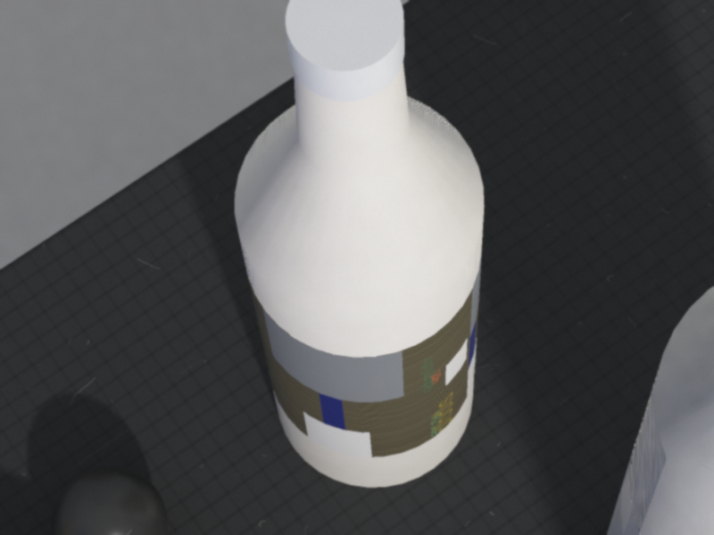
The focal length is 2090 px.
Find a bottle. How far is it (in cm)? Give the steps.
Position in the image: (362, 252)
Edge pixels: (241, 243), (481, 243)
Size in pixels = 481 - 241 = 240 px
Actual size ≈ 7.3 cm
Distance from the camera = focal length · actual size / size in pixels = 2090 · 7.3 / 240 = 63.6 cm
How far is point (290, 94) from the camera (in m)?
0.859
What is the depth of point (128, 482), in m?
0.761
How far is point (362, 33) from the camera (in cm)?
52.9
